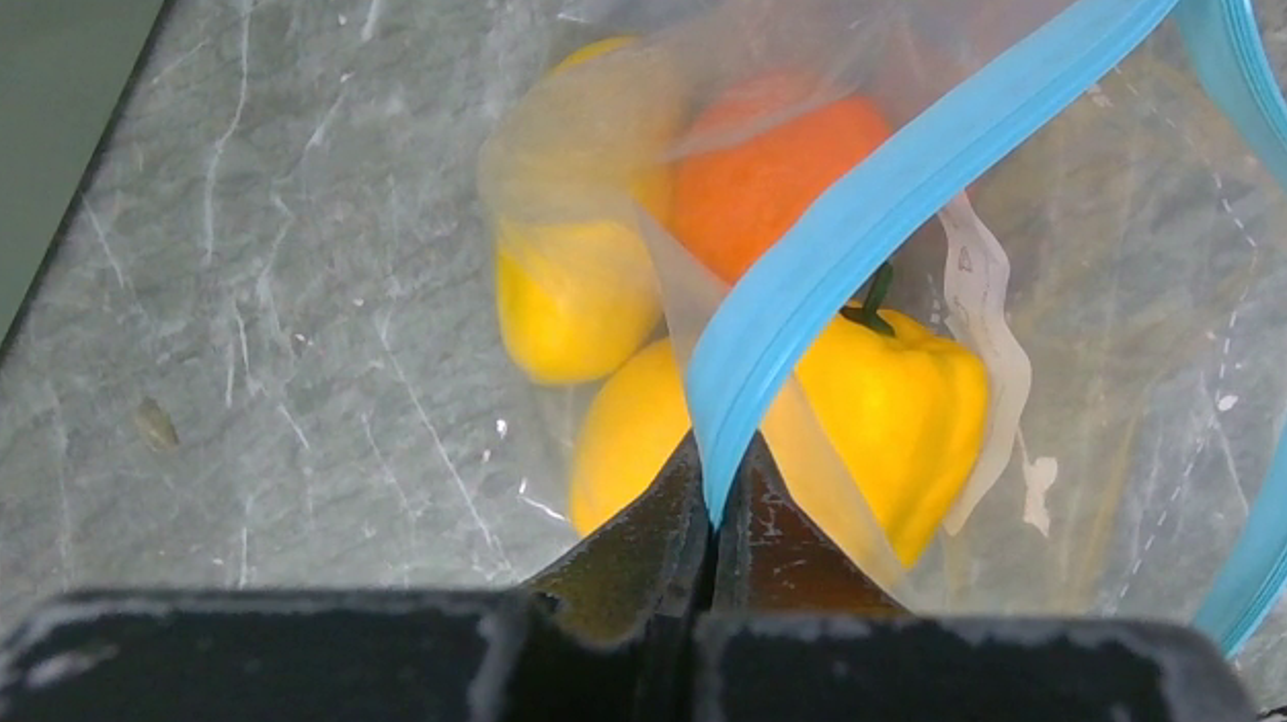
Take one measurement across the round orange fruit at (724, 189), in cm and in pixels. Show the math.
True size ≈ 6.0 cm
Edge pixels: (675, 236), (812, 109)
Size in the image = √((812 − 675)² + (236 − 109)²) = 187 px
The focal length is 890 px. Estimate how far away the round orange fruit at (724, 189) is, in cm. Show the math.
Depth = focal length × true size ÷ size in the image = 890 × 6.0 ÷ 187 = 28.6 cm
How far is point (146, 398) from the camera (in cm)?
33.9
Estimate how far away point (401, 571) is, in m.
0.350
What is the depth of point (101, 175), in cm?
32.9
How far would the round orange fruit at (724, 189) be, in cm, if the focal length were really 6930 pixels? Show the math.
Depth = focal length × true size ÷ size in the image = 6930 × 6.0 ÷ 187 = 222.4 cm
